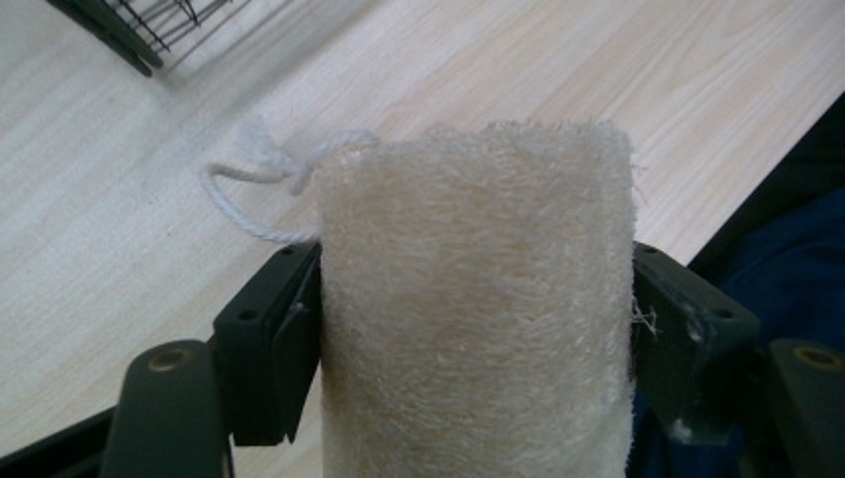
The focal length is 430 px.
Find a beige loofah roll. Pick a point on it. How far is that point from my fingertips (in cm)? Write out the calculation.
Where the fingertips would meet: pixel (459, 267), depth ≈ 11.4 cm
Beige loofah roll: pixel (479, 329), depth ≈ 6.6 cm
Forward = object depth - fingertip depth = 6.6 - 11.4 = -4.8 cm
Right of the fingertips ≈ -0.1 cm
Down from the fingertips ≈ 0.6 cm
Total distance = √(forward² + right² + down²) = √((-4.8)² + (-0.1)² + 0.6²) = 4.8 cm
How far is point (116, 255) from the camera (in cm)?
14.4
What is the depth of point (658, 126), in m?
0.197
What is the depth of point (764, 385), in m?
0.063
